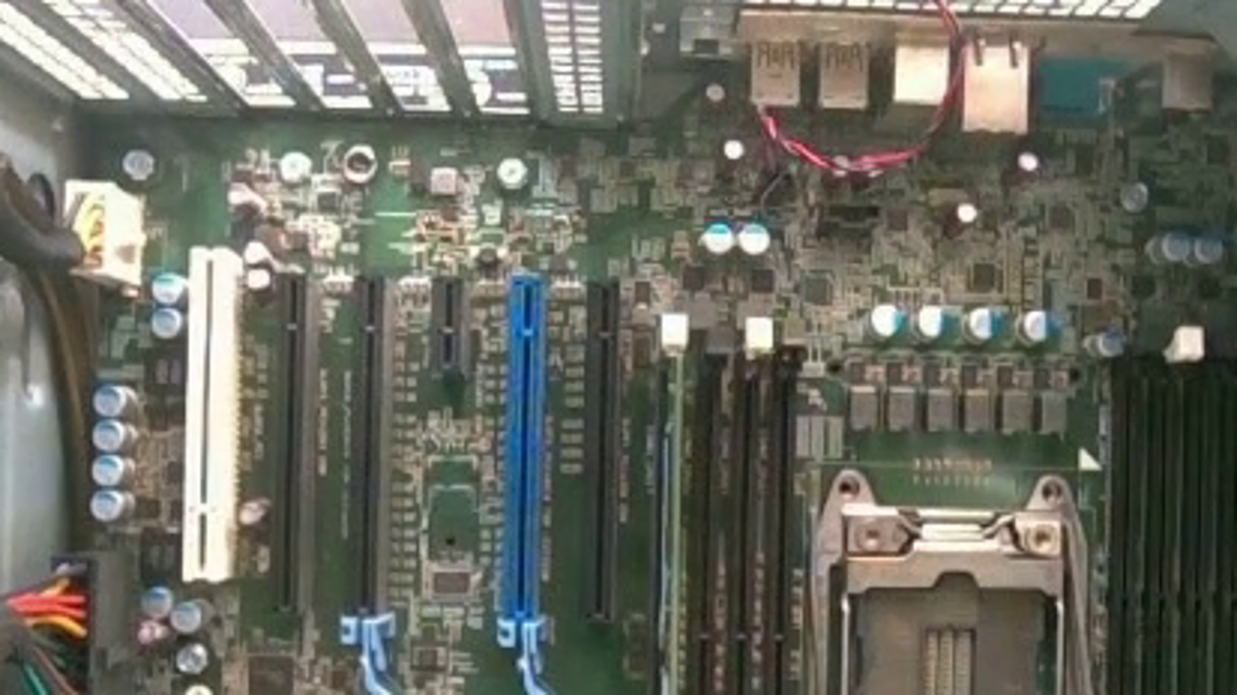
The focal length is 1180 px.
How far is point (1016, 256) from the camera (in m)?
0.32
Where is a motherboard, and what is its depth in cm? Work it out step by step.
Position in the image: (612, 513)
Endpoints: (146, 610), (1110, 581)
Size in the image = sqrt((1110 - 146)**2 + (610 - 581)**2) = 964 px
Real size ~ 25.9 cm
Depth = focal length * real size / size in the image = 1180 * 25.9 / 964 = 31.7 cm
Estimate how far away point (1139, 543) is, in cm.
32.3
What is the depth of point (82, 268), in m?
0.29
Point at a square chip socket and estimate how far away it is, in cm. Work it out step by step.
Position in the image: (950, 693)
Endpoints: (811, 660), (1089, 664)
Size in the image = sqrt((1089 - 811)**2 + (664 - 660)**2) = 278 px
Real size ~ 7.7 cm
Depth = focal length * real size / size in the image = 1180 * 7.7 / 278 = 32.7 cm
